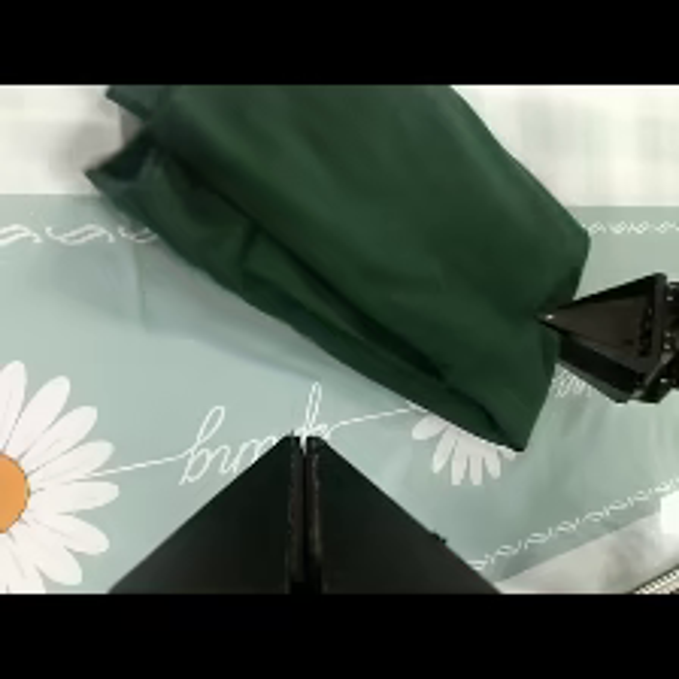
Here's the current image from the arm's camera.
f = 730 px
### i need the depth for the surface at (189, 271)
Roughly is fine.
It's 38 centimetres away.

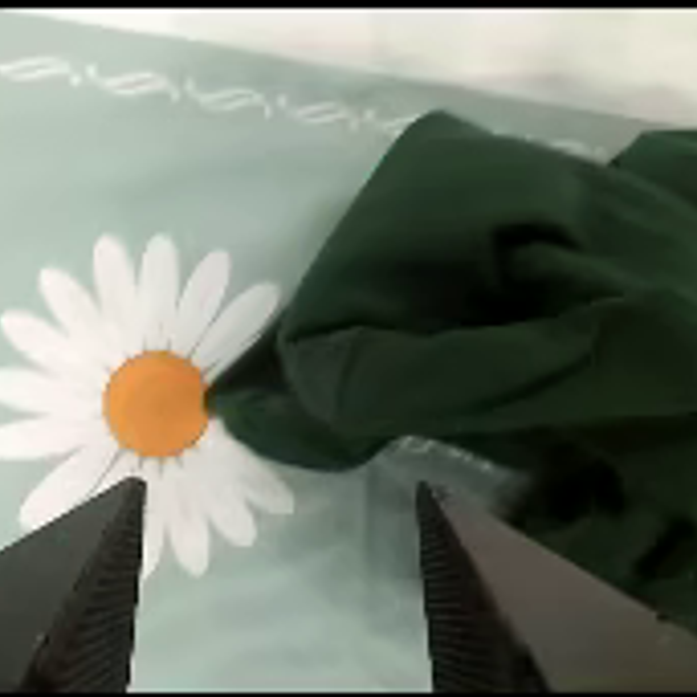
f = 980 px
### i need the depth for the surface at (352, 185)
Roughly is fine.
It's 37 centimetres away.

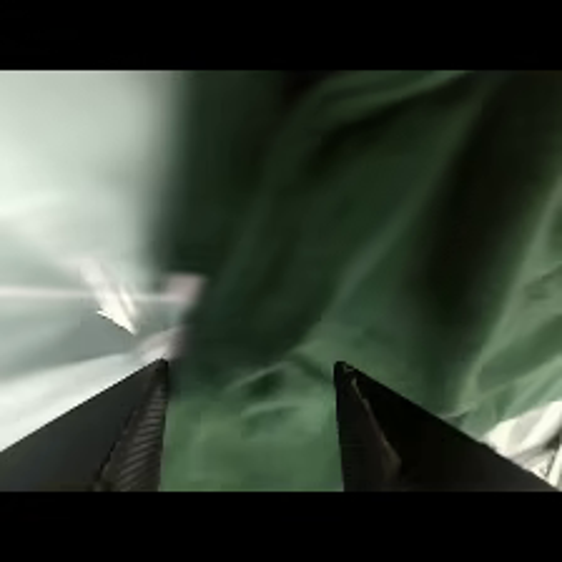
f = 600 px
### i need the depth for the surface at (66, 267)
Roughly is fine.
It's 15 centimetres away.

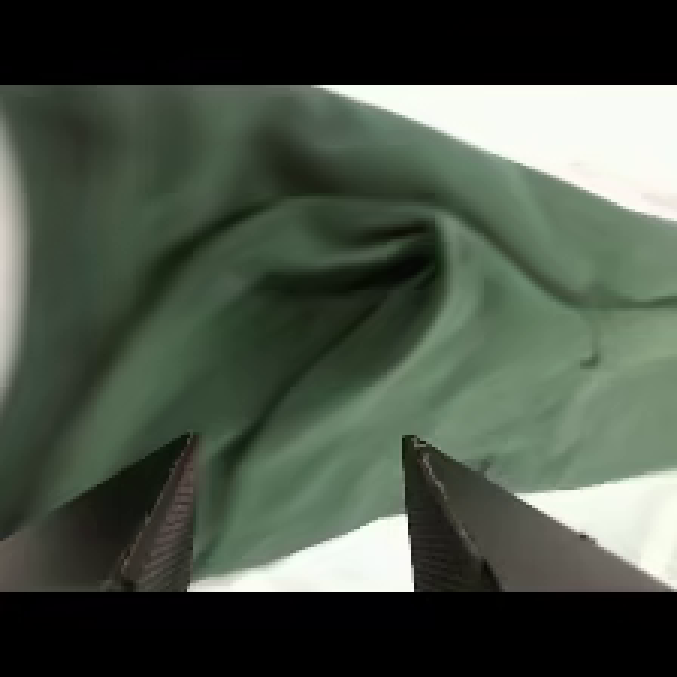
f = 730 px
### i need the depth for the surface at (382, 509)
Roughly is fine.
It's 36 centimetres away.

